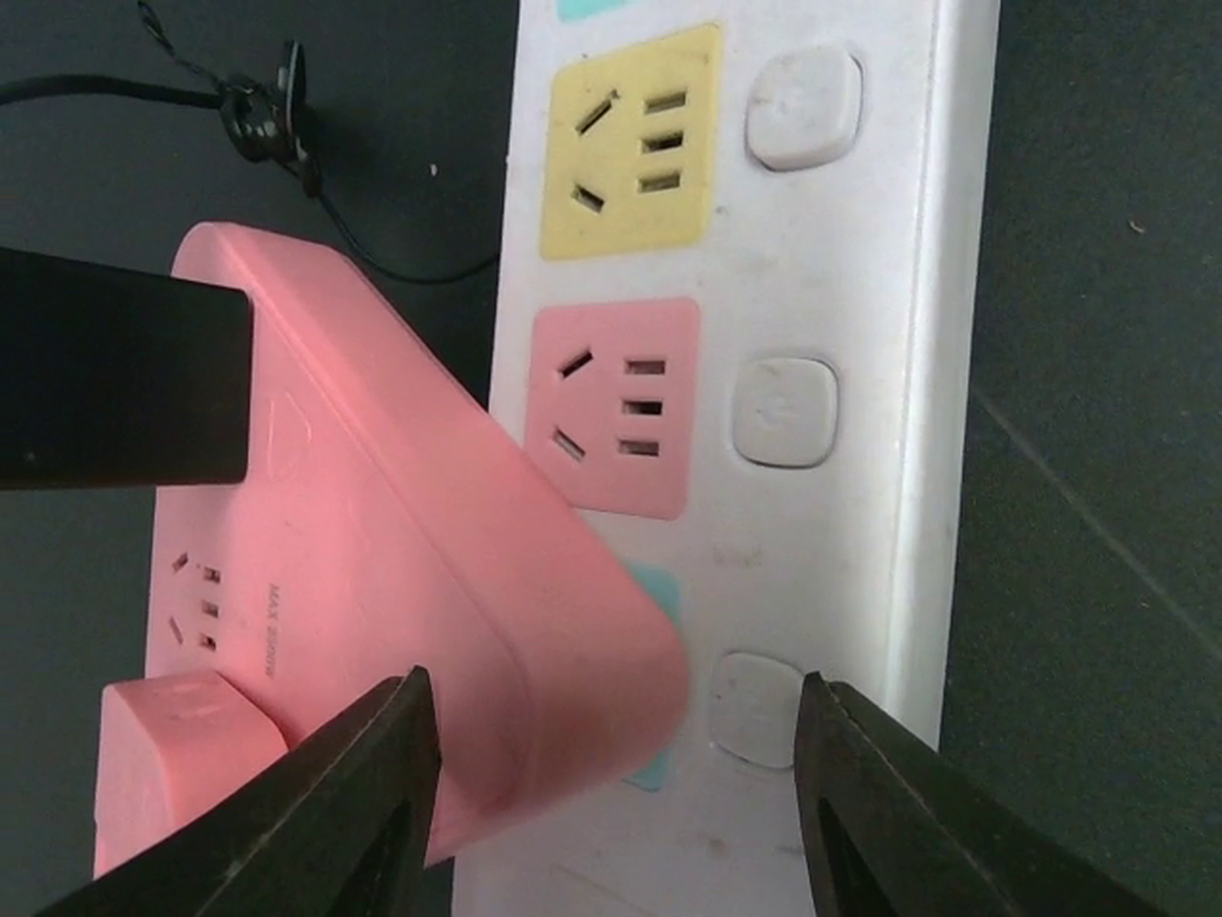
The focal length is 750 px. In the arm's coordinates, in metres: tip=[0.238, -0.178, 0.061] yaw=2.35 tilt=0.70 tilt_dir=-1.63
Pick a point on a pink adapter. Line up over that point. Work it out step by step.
Pink adapter: at (392, 539)
Where the gripper would land: (622, 720)
Gap right in the image ≈ -0.031 m
Gap up in the image ≈ 0.022 m
Image right, in the arm's axes = (cos(yaw), sin(yaw)) = (cos(2.35), sin(2.35)) = (-0.703, 0.711)
Image up, in the arm's axes = (-sin(yaw), cos(yaw)) = (-0.711, -0.703)
Move = gap right × image right + gap up × image up = -0.031 × (-0.703, 0.711) + 0.022 × (-0.711, -0.703) = (0.006, -0.038) m
Target = tip + move = (0.238, -0.178) + (0.006, -0.038) = (0.244, -0.216) m
Length of the move = √(0.006² + (-0.038)²) = 0.038 m
Lined up already (within 0.02 m)? 0.038 ≥ 0.02, so no
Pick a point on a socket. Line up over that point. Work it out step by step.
Socket: at (634, 109)
Where the gripper would land: (622, 720)
Gap right in the image ≈ -0.009 m
Gap up in the image ≈ 0.092 m
Image right, in the arm's axes = (cos(yaw), sin(yaw)) = (cos(2.35), sin(2.35)) = (-0.703, 0.711)
Image up, in the arm's axes = (-sin(yaw), cos(yaw)) = (-0.711, -0.703)
Move = gap right × image right + gap up × image up = -0.009 × (-0.703, 0.711) + 0.092 × (-0.711, -0.703) = (-0.059, -0.071) m
Target = tip + move = (0.238, -0.178) + (-0.059, -0.071) = (0.179, -0.249) m
Length of the move = √((-0.059)² + (-0.071)²) = 0.092 m
Lined up already (within 0.02 m)? 0.092 ≥ 0.02, so no
